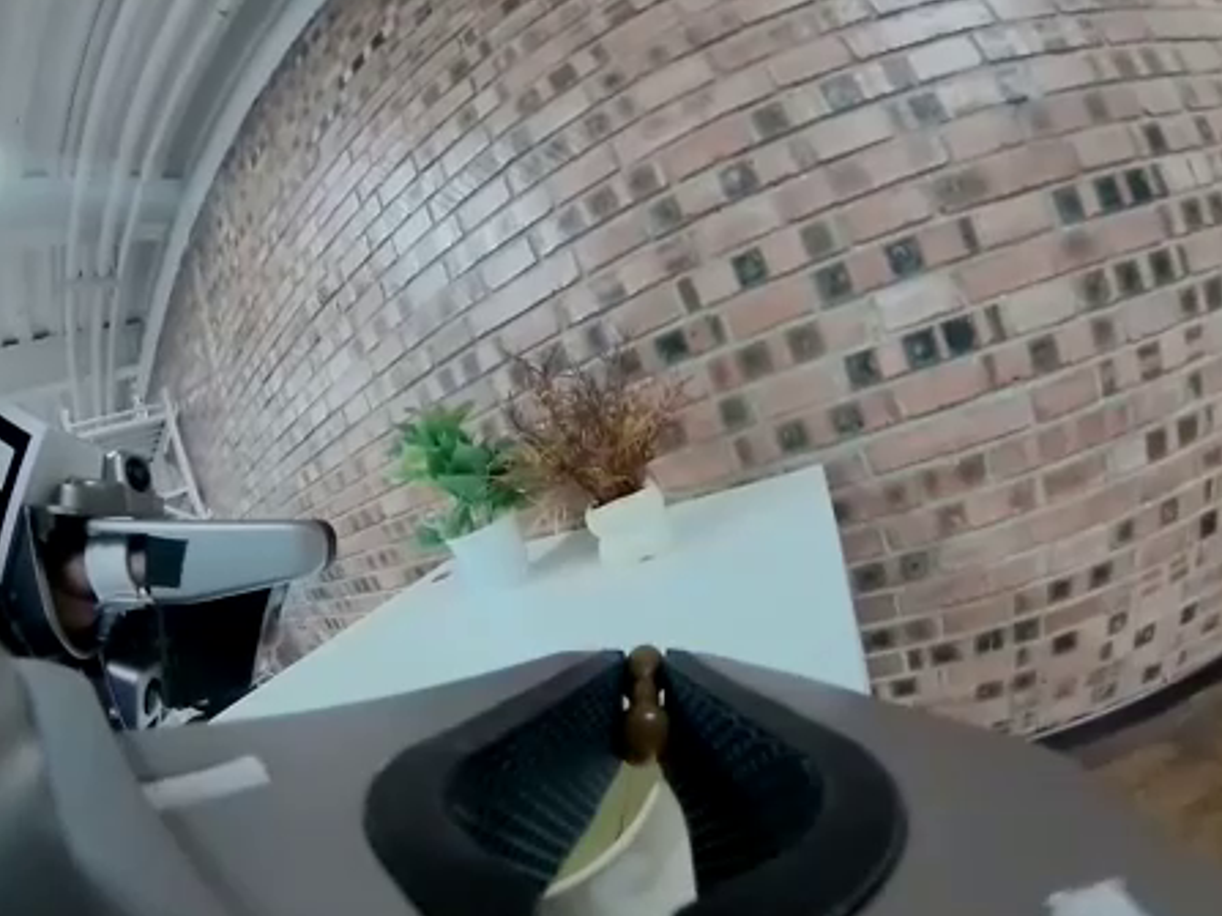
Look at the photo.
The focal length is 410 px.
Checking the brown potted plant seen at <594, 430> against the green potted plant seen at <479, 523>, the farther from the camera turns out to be the green potted plant.
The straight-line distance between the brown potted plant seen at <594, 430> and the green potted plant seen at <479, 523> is 24 cm.
